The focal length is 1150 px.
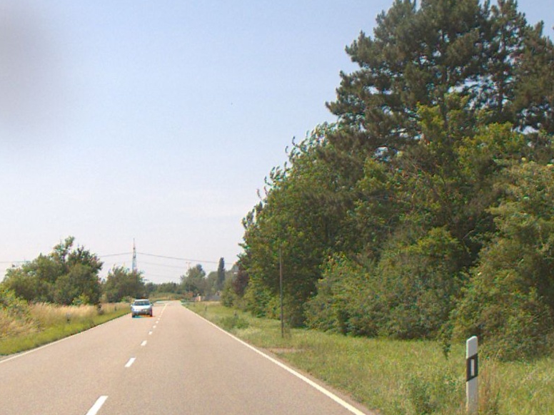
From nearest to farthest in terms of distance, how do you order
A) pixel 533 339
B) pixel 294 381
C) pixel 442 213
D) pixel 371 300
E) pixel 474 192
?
pixel 294 381 → pixel 533 339 → pixel 474 192 → pixel 442 213 → pixel 371 300

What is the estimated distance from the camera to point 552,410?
51.4ft

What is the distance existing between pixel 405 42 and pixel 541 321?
26325 mm

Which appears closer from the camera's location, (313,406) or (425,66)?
(313,406)

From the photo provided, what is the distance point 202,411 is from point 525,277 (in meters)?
13.8

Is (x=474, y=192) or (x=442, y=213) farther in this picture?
(x=442, y=213)

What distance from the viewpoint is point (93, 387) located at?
19.5 m

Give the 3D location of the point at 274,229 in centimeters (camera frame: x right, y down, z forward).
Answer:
(-13, 114, 6303)

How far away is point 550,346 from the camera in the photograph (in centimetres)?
2538

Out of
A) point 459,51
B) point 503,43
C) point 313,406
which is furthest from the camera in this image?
point 503,43

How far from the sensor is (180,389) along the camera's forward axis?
62.1ft

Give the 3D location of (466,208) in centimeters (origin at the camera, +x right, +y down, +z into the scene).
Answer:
(571, 4, 3526)

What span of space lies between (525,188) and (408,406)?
14.3 metres

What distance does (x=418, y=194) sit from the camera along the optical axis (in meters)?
39.5

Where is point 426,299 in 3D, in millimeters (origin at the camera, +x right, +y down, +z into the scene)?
(4848, 2871, 37747)

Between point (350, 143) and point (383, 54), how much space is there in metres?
4.45

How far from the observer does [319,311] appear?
52.2m

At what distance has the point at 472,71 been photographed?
51.4 metres

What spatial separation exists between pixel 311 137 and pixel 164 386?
45968 mm

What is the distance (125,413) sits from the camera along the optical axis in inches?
585

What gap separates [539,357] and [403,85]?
3009cm

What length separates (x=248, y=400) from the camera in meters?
17.1

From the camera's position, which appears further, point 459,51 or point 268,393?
point 459,51
